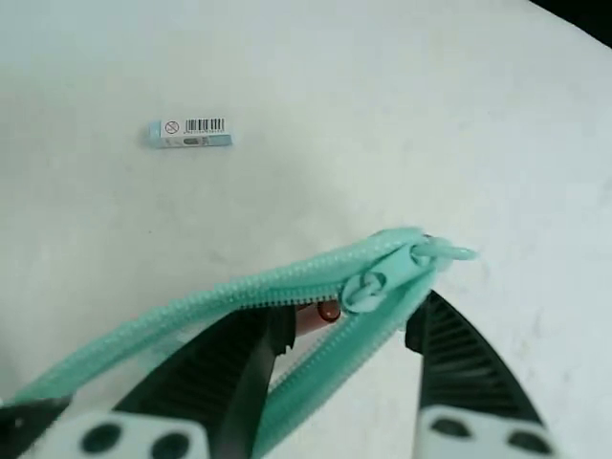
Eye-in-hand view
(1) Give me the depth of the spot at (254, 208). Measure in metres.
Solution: About 0.327m
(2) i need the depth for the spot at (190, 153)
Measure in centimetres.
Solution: About 33.3cm
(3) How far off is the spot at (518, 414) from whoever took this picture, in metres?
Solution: About 0.080m
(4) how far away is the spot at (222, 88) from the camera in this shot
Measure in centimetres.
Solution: About 34.7cm
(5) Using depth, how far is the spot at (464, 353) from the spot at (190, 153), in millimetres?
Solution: About 280mm
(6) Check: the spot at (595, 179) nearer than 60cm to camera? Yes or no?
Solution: Yes
